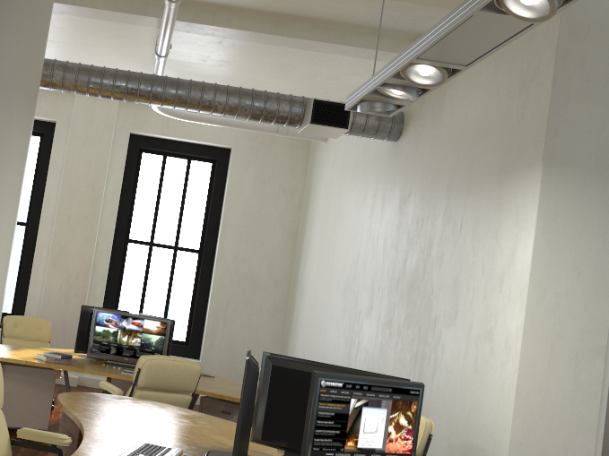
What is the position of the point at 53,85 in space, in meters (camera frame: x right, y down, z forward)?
(-2.52, -1.48, 7.85)

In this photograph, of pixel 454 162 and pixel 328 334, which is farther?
pixel 328 334

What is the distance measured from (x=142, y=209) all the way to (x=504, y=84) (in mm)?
14055

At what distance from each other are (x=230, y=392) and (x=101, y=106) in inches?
234

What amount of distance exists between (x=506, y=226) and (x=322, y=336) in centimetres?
445

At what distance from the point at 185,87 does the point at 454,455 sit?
424cm

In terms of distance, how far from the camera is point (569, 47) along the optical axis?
19.3ft

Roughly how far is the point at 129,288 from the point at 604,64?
14.9 meters

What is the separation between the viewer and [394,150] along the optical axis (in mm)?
8731

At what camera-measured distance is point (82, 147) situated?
11584mm

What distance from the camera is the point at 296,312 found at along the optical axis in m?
11.7

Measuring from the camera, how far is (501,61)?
6.63 metres

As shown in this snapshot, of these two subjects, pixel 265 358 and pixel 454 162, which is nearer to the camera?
pixel 265 358

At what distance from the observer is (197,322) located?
1221 cm

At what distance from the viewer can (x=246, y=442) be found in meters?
3.71

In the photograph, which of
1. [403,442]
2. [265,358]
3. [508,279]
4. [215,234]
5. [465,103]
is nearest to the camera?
[403,442]

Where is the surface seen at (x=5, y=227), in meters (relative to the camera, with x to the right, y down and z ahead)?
(-2.05, -0.01, 5.28)

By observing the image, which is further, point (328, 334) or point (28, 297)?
point (28, 297)

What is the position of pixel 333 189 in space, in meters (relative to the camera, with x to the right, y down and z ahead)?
(0.35, -0.50, 10.86)

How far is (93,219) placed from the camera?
11542 millimetres

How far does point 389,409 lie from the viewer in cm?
397

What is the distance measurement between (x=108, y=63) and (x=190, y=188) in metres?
10.0

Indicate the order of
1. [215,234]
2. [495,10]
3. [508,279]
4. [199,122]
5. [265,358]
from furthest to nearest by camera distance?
[215,234]
[199,122]
[508,279]
[265,358]
[495,10]
